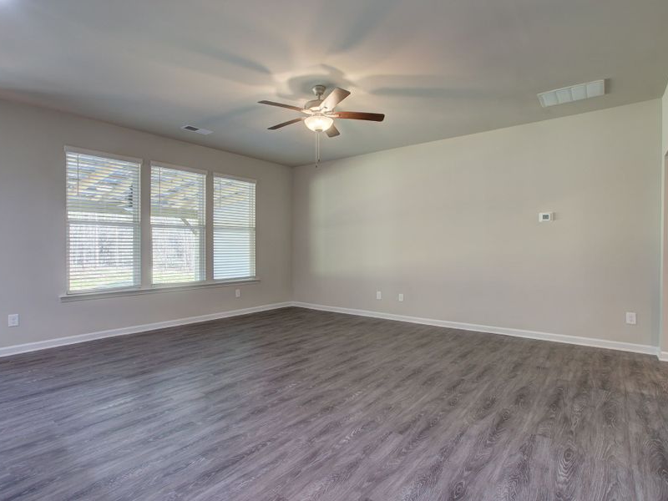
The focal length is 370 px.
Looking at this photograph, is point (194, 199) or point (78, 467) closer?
point (78, 467)

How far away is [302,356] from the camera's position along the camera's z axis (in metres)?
4.02

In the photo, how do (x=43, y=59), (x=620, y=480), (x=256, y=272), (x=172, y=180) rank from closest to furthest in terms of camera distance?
(x=620, y=480) → (x=43, y=59) → (x=172, y=180) → (x=256, y=272)

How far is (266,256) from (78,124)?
3494mm

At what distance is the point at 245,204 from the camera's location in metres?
6.49

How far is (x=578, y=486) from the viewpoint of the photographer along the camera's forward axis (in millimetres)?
1875

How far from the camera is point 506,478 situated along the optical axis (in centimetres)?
194

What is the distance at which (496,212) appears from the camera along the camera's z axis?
5.07 m

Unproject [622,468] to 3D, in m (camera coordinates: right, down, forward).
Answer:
(1.55, 1.17, 2.03)

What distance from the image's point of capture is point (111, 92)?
3.73m

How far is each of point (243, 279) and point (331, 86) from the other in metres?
3.86

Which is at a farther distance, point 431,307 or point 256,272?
point 256,272

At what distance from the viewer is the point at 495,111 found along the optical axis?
4341 mm

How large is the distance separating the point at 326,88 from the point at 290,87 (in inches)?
13.7

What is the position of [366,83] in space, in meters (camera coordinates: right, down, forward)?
(0.32, -1.60, 3.56)

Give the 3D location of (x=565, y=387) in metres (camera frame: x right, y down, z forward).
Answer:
(1.95, 1.16, 3.16)

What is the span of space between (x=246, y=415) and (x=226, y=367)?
1.10 m

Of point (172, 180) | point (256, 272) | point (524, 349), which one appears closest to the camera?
point (524, 349)

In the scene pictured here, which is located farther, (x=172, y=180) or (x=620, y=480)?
(x=172, y=180)

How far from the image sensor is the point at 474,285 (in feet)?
17.3

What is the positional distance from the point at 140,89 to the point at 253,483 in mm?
3689

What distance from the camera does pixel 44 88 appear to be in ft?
12.0

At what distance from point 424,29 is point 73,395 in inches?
154
